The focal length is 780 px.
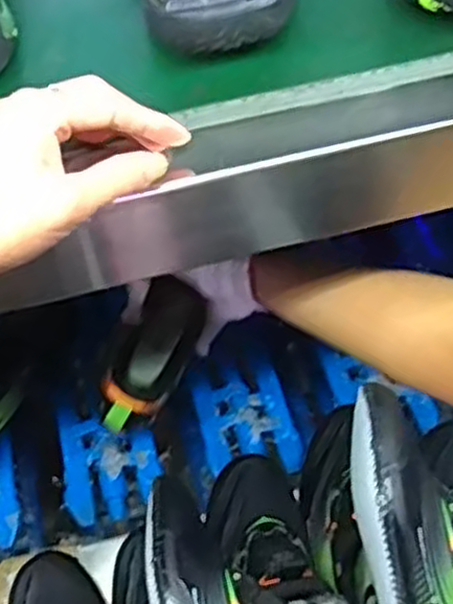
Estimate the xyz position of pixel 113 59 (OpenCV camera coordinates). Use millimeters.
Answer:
(-70, -151, 482)

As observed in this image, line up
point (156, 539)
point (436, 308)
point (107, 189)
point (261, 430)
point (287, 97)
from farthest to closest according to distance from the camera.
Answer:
point (261, 430) > point (436, 308) > point (156, 539) > point (287, 97) > point (107, 189)

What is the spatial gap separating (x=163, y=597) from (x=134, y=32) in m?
0.356

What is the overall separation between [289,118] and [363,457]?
222mm

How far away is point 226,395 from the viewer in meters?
0.798

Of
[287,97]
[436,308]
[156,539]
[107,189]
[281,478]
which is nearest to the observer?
[107,189]

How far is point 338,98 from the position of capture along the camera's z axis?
459 millimetres

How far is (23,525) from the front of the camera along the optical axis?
3.020 feet

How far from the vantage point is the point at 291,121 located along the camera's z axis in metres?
0.463

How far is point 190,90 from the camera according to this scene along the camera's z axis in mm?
494

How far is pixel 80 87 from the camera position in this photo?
15.18 inches

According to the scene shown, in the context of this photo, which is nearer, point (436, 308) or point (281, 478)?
point (436, 308)

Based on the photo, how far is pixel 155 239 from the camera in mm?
737

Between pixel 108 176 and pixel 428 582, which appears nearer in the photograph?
pixel 108 176

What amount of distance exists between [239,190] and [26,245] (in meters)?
0.408

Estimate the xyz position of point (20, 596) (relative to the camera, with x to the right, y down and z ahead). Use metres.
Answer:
(-0.166, 0.237, 0.630)

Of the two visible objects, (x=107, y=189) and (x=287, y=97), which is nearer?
(x=107, y=189)

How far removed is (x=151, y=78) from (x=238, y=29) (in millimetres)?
80

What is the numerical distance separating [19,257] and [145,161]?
0.078 metres

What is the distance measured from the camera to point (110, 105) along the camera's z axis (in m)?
0.385

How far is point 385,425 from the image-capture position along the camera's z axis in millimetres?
508

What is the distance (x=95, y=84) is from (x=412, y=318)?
0.283 meters

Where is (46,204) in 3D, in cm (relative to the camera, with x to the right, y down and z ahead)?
(-8.1, -4.4, 35.2)
